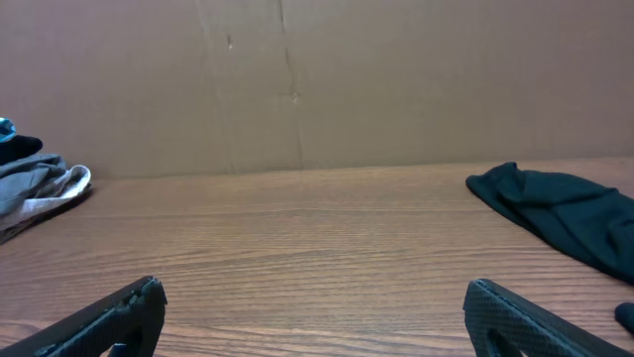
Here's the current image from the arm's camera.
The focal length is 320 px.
How far in front of the end effector tip, along its axis, is the black garment located at (576, 212) in cm?
=> 24.9 centimetres
If the gripper were to line up with the black garment located at (576, 212), would it shift left or right?
=> Right
